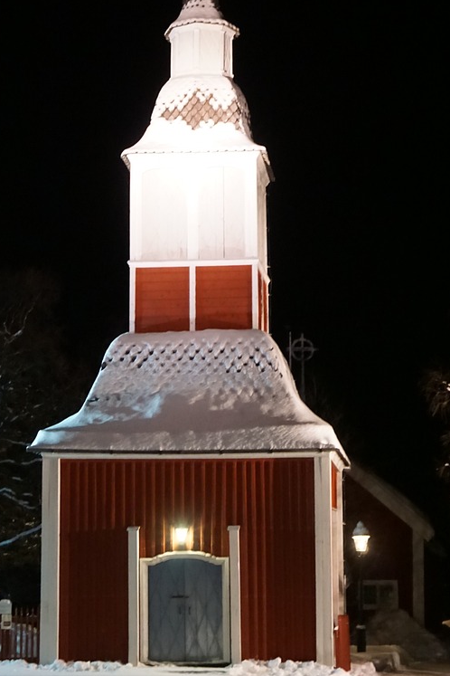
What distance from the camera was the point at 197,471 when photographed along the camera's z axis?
985 inches

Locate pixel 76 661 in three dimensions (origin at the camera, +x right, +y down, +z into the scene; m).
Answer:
(-2.61, 5.66, 24.61)

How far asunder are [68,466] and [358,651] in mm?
8152

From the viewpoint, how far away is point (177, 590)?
81.5 feet

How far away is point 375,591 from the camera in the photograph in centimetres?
3925

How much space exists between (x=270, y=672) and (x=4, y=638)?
16.9 ft

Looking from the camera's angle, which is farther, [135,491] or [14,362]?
[14,362]

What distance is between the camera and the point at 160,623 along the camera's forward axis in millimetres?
24785

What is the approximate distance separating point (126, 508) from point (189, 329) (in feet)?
13.6

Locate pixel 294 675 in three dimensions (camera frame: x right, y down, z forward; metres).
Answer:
(1.13, 5.53, 23.14)

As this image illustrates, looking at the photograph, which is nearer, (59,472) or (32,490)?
(59,472)

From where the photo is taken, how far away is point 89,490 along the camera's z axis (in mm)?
25178

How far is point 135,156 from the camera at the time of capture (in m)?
27.8

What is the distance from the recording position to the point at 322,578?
24.3 m

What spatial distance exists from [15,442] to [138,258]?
1009 centimetres

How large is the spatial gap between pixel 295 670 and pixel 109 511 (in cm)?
432

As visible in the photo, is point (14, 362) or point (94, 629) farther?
point (14, 362)

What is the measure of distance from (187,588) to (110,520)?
5.96ft

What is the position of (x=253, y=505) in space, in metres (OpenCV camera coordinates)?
(0.50, 2.95, 24.78)

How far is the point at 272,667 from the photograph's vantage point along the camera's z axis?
23.7 metres

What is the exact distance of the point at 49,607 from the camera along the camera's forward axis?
24.9 metres
